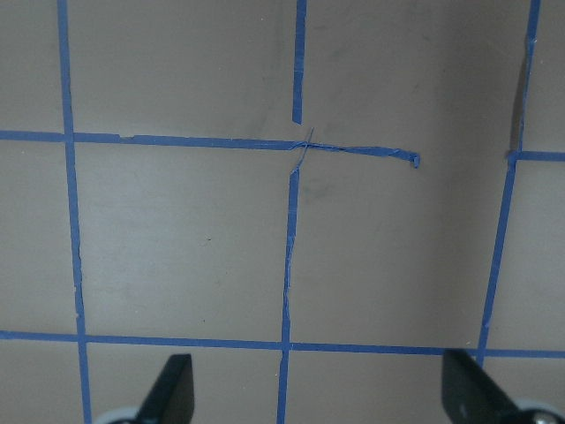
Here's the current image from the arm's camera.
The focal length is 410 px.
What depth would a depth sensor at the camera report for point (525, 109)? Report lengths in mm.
438

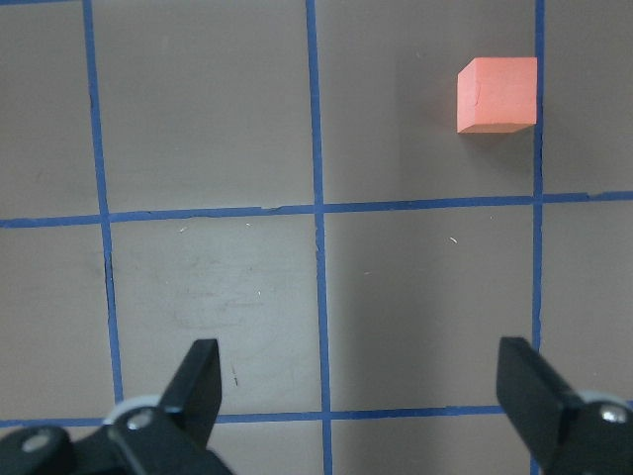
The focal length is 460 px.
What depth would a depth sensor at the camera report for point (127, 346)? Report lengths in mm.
519

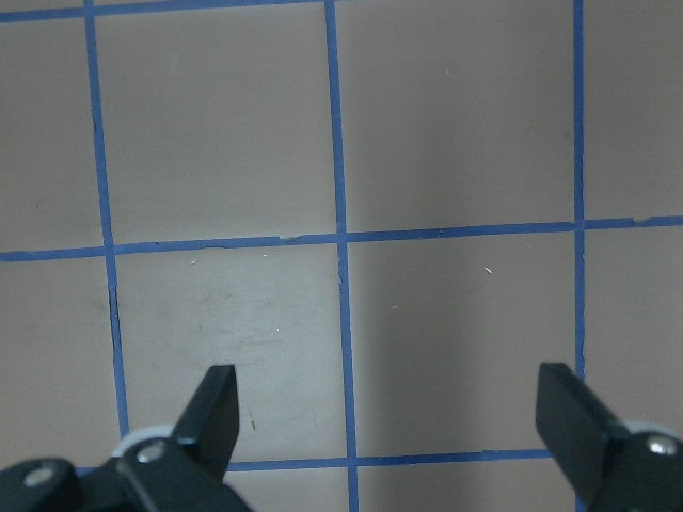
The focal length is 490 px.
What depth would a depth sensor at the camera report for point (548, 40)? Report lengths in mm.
493

